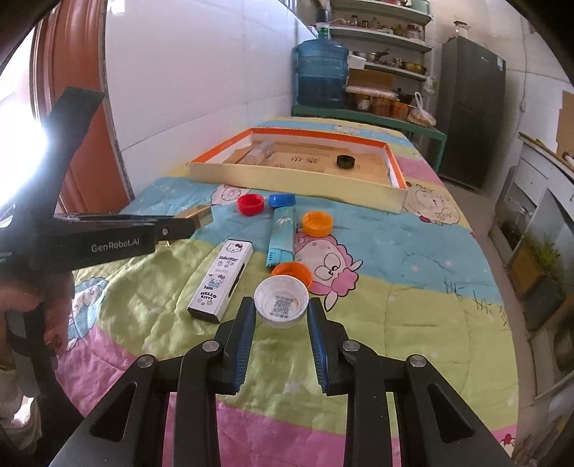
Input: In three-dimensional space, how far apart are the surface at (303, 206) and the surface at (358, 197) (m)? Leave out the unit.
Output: 0.068
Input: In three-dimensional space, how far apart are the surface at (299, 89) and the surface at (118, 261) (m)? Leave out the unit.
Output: 1.157
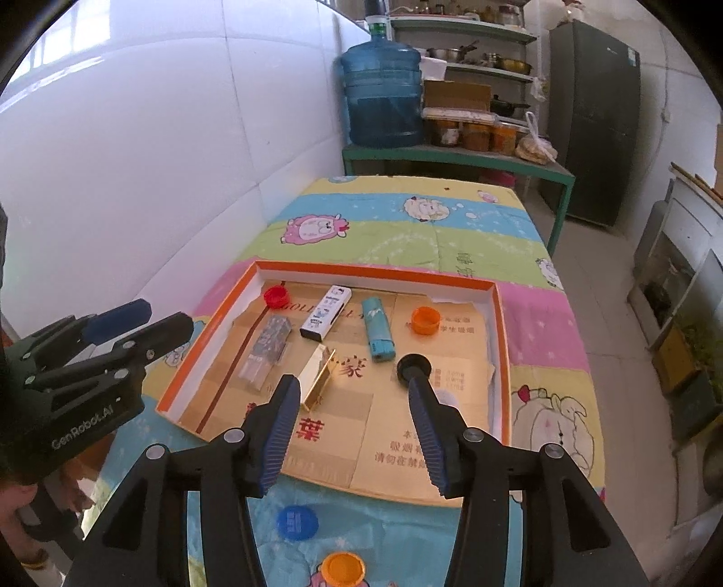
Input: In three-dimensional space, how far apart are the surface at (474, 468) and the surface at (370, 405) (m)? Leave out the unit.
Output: 0.173
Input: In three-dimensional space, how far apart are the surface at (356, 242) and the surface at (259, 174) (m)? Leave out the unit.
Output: 0.238
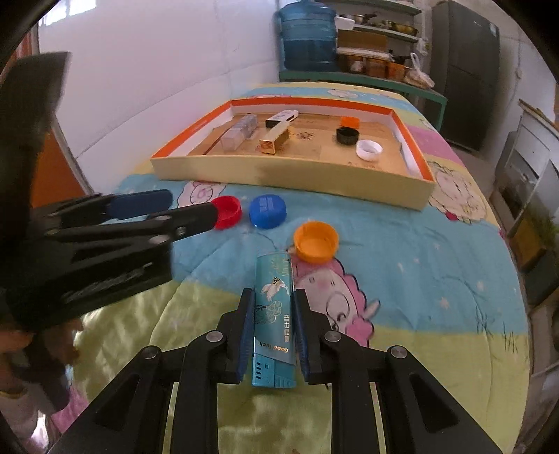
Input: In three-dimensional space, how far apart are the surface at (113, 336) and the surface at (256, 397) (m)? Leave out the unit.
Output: 0.114
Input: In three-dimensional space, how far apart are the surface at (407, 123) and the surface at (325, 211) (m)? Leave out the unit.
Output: 0.332
